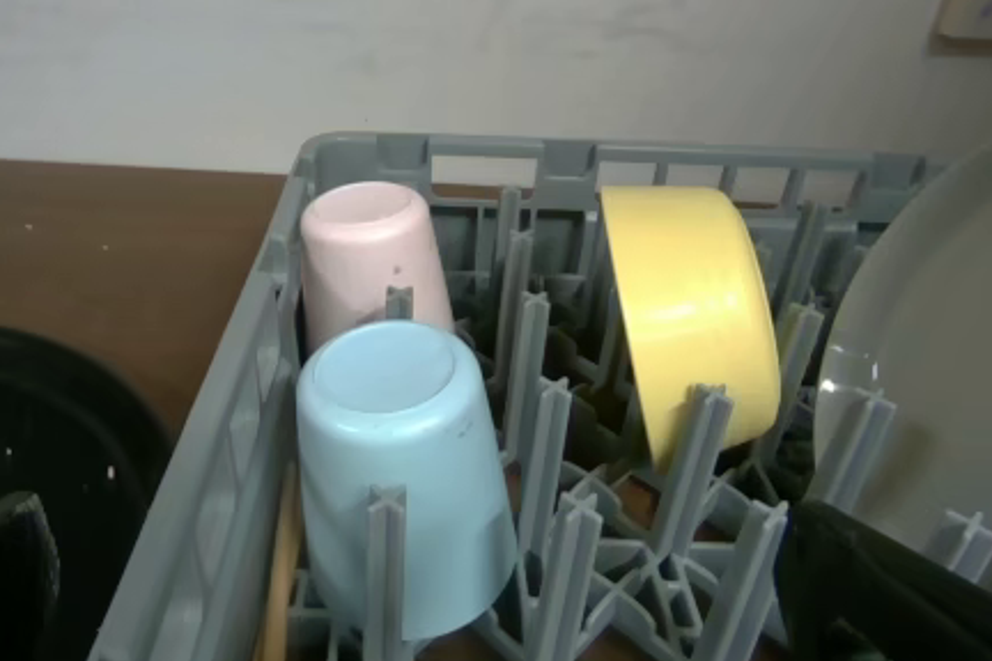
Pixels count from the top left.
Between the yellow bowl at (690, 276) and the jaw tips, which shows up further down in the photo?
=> The jaw tips.
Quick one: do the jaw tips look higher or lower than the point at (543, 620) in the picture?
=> Higher.
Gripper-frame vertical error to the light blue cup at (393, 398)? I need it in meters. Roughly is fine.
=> Down by 0.06 m.
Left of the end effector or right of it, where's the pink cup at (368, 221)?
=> Left.
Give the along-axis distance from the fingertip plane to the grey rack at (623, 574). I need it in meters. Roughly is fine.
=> 0.13 m.
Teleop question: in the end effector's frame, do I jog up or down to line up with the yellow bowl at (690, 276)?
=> Down.
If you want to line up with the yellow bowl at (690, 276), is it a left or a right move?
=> Right.
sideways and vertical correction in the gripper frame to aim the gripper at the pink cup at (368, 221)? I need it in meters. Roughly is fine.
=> Left by 0.02 m and down by 0.04 m.
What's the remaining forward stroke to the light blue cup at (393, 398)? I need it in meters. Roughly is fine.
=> 0.11 m.
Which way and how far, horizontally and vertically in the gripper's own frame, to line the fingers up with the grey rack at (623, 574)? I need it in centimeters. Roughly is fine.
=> Right by 8 cm and down by 15 cm.
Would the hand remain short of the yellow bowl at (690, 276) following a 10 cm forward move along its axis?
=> Yep.
